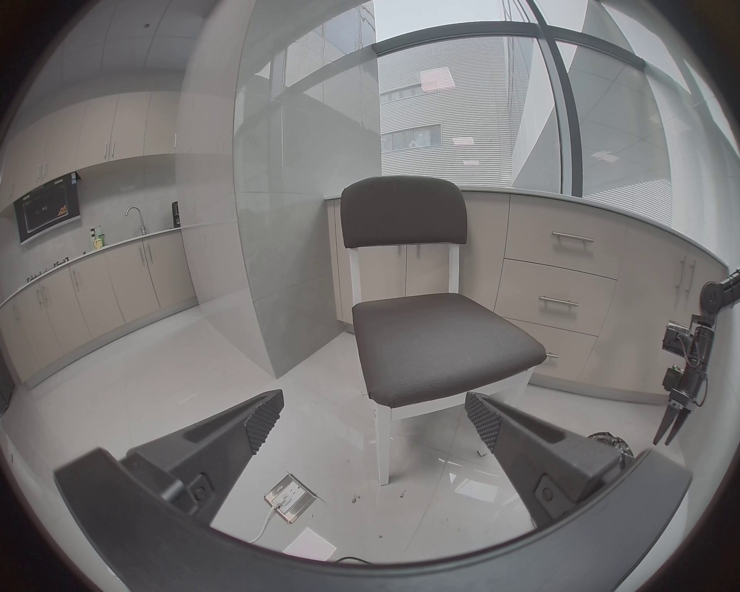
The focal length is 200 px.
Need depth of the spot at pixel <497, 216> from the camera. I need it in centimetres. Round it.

58

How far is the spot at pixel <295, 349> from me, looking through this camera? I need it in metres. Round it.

0.93

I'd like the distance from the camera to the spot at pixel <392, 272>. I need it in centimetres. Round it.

87

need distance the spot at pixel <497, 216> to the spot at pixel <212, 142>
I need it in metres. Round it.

1.14

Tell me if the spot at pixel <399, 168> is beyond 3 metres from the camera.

no

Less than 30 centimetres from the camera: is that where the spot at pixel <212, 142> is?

no

